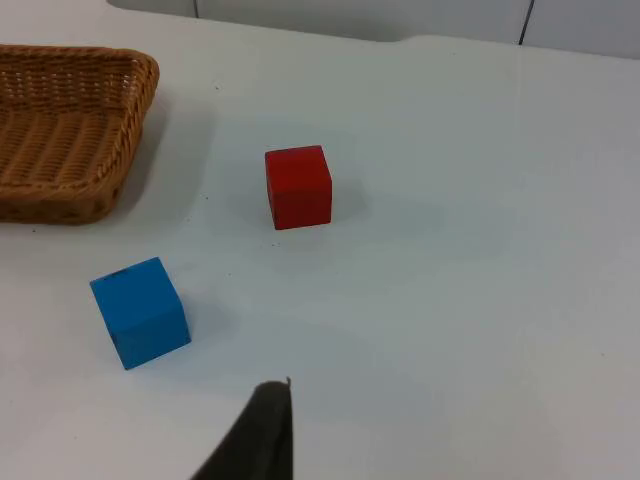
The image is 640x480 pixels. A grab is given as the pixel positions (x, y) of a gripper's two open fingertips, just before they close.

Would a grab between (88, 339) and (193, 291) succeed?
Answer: Yes

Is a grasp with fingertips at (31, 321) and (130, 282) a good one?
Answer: No

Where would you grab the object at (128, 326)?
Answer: [[94, 339], [191, 298]]

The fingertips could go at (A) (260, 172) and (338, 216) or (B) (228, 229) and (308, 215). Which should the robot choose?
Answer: A

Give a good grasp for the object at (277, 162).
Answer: [[257, 199], [338, 188]]

